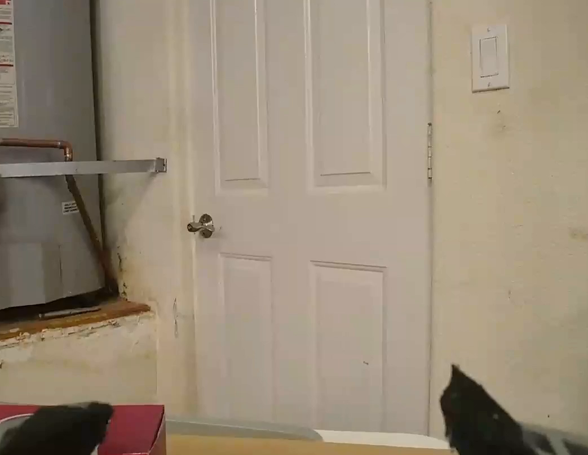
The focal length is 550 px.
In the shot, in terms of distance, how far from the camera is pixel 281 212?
141.1 centimetres

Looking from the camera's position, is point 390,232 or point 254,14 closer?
point 390,232

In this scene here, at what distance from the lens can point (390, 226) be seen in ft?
3.831

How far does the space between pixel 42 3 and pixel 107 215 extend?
2.389 feet

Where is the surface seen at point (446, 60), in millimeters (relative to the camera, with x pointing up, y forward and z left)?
(317, 1036, -288)

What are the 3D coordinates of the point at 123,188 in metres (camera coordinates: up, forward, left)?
(0.142, 1.871, 0.586)

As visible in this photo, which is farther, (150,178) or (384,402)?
(150,178)

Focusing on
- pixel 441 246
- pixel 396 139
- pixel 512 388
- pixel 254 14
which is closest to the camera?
pixel 512 388

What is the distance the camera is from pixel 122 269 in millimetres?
1910

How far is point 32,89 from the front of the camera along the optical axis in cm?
159.6

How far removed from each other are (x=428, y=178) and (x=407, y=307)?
269 millimetres

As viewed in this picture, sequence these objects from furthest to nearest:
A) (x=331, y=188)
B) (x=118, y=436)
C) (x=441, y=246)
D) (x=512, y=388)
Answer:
(x=331, y=188) → (x=441, y=246) → (x=512, y=388) → (x=118, y=436)

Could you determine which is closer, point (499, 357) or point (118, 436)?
point (118, 436)

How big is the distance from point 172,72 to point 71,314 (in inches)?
32.03

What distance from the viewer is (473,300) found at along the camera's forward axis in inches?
40.10

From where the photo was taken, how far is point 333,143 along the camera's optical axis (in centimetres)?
127.6

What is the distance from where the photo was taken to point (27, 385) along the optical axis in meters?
1.452

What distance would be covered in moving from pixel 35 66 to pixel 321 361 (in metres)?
1.209

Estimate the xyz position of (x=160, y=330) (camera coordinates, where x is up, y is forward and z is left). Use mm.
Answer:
(-331, 1758, 433)

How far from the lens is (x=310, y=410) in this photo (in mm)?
1371

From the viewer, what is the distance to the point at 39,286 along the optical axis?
1568mm

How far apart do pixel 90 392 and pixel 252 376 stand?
0.515 m

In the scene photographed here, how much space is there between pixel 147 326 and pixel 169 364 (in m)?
0.143
